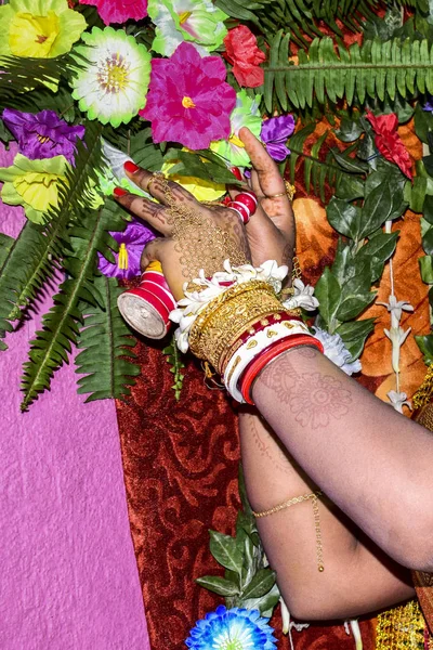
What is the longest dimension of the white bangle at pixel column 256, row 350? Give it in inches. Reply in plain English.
Estimated 2.7in.
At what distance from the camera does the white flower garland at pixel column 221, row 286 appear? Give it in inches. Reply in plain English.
It's 35.7in away.
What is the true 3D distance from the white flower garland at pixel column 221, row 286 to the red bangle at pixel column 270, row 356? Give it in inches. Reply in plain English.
Roughly 3.1in in a straight line.
